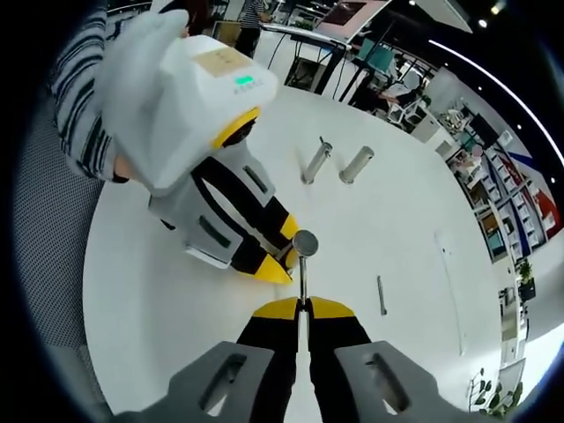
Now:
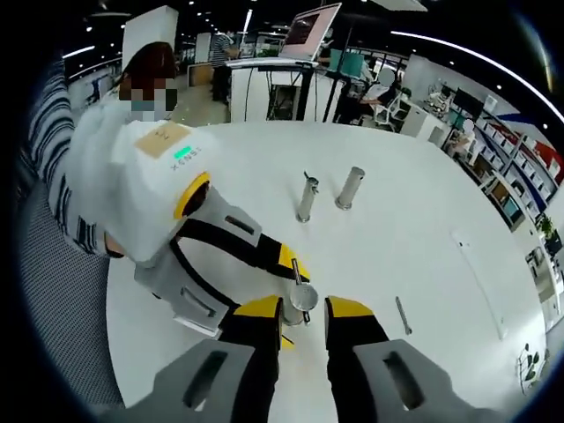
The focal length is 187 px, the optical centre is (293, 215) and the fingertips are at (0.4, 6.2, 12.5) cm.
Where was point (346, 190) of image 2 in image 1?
[353, 165]
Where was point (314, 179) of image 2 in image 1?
[328, 144]
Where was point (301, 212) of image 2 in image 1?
[307, 174]
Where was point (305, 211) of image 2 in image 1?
[311, 174]
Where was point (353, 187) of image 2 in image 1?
[361, 164]
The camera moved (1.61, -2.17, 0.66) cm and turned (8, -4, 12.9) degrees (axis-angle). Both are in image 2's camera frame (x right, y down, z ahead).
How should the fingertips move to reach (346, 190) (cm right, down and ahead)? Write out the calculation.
Match in image 1: (353, 165)
Lens distortion: too large to triangulate
Depth by eye ≈ 25.5 cm
Right of the camera ≈ 7.6 cm
Down from the camera ≈ -3.5 cm
Offset = (right, down, depth) − fingertips = (7.6, -3.5, 25.5) − (0.4, 6.2, 12.5) = (7.2, -9.7, 13.0) cm
Would closing now pinch that exact spot? no
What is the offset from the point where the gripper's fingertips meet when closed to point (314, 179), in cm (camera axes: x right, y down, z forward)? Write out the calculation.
Match in image 1: (328, 144)
Lens distortion: too large to triangulate
Depth by eye ≈ 20.7 cm
Right of the camera = (x − centre x) × depth ÷ focal length = (314 − 293) × 20.7 ÷ 187 = 2.3 cm
Down from the camera = (y − centre y) × depth ÷ focal length = (179 − 215) × 20.7 ÷ 187 = -4.0 cm
Offset = (right, down, depth) − fingertips = (2.3, -4.0, 20.7) − (0.4, 6.2, 12.5) = (1.9, -10.2, 8.2) cm
Would closing now pinch that exact spot? no
